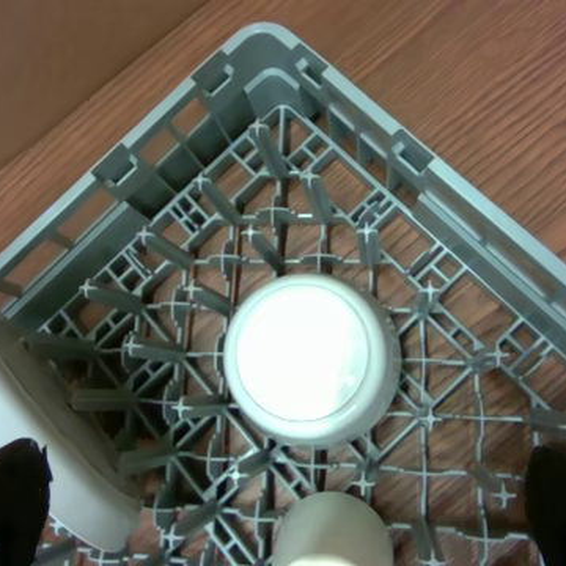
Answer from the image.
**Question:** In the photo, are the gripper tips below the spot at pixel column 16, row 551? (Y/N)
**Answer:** N.

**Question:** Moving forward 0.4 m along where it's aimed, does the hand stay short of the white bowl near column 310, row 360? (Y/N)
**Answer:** N

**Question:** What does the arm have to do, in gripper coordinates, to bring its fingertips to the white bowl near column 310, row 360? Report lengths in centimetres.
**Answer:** The gripper should go 1.3 cm to the right, 9.6 cm down and 18.2 cm forward.

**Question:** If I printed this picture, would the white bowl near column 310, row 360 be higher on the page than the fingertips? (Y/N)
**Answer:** Y.

